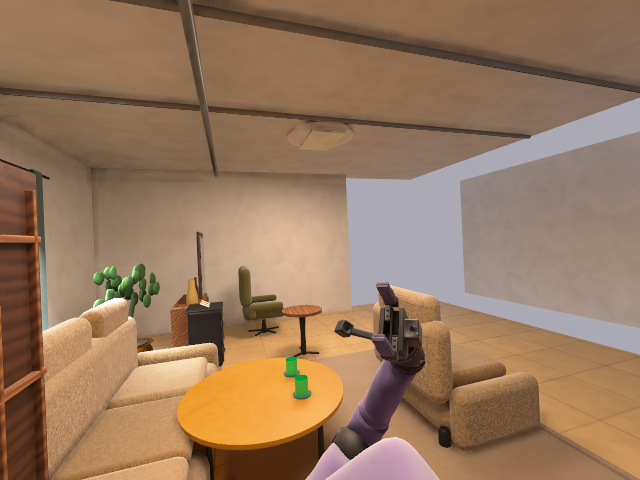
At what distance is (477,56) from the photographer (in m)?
2.285

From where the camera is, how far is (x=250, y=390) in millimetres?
2218

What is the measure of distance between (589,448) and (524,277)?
4850 mm

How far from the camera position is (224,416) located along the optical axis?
1897 millimetres

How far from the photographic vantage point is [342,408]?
104.79 inches

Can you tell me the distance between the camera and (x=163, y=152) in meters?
4.401

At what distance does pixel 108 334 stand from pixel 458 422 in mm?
2778

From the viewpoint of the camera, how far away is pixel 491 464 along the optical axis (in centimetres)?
194.2

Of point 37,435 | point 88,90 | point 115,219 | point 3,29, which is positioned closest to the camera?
point 37,435

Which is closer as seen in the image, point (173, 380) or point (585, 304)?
point (173, 380)

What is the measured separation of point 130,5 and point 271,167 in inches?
151.49

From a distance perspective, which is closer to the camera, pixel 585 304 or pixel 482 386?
pixel 482 386

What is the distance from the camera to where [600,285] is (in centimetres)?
494.3

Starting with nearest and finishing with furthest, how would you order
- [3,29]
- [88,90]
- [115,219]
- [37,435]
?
[37,435], [3,29], [88,90], [115,219]

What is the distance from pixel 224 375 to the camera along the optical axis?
2492mm

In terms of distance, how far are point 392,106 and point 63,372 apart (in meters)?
3.537

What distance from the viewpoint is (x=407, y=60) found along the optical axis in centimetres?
237.1

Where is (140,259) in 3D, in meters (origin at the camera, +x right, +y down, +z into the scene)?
(-3.225, 0.350, 5.233)

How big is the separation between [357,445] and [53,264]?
16.005 feet

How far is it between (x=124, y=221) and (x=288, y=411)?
4.827 metres

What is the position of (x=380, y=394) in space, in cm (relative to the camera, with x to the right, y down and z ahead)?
(11.0, 28.2, 53.2)

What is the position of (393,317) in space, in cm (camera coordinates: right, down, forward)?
(11.7, 12.3, 46.4)

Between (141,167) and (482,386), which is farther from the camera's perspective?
(141,167)
